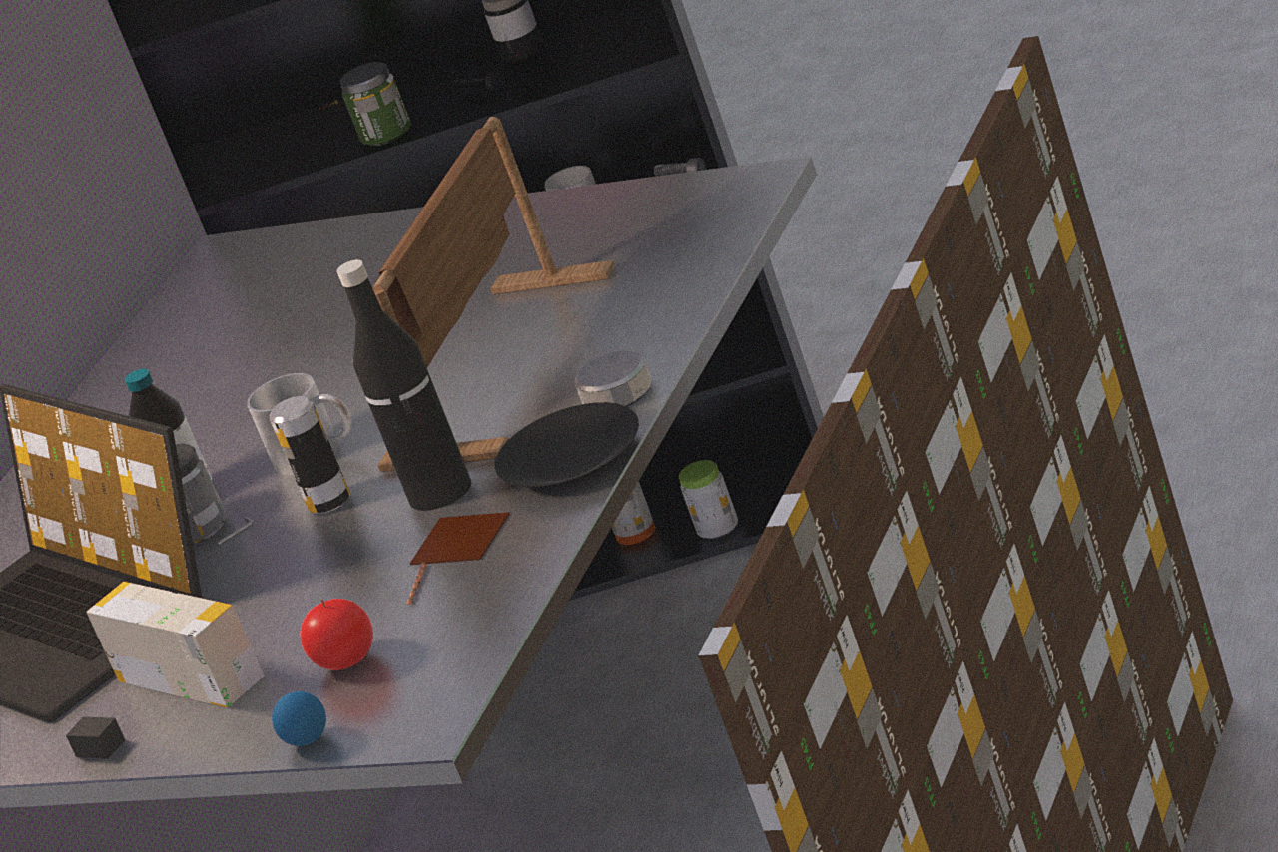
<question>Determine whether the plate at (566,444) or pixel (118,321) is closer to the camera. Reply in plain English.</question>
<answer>The plate at (566,444) sits closer.</answer>
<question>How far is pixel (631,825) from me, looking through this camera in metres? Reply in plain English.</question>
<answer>Roughly 5.18 meters from the viewpoint.</answer>
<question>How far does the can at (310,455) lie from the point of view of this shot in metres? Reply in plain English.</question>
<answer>Roughly 4.25 meters from the viewpoint.</answer>
